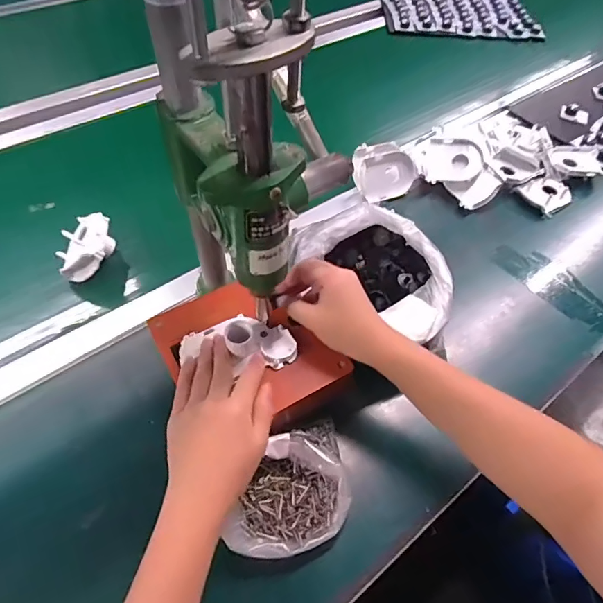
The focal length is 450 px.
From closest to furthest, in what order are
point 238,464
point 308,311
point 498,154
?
point 238,464, point 308,311, point 498,154

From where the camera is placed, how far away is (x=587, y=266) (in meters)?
0.59

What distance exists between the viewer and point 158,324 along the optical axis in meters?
0.44

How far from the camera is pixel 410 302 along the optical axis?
469 millimetres

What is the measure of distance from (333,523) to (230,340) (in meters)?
0.18

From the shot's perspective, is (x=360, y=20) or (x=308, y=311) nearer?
(x=308, y=311)

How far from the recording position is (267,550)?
1.203ft

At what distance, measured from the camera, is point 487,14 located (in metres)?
1.00

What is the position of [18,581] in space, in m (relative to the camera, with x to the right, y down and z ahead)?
(-0.234, 0.231, 0.368)

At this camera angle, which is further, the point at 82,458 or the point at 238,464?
the point at 82,458

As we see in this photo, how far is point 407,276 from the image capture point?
508 millimetres

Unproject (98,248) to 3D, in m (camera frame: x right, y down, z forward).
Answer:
(-0.241, -0.063, 0.530)

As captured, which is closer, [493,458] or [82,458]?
[493,458]

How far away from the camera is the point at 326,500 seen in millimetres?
399

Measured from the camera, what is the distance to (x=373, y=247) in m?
0.54

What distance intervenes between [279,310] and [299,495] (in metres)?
0.17

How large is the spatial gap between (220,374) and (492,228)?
1.491 ft

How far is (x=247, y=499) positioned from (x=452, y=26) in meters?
1.05

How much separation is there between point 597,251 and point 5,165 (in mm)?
822

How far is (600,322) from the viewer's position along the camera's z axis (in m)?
0.54

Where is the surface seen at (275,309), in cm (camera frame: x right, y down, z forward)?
(-2.5, 0.8, 43.3)

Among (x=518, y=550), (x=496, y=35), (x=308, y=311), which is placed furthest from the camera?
(x=496, y=35)

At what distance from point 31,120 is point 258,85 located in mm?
697
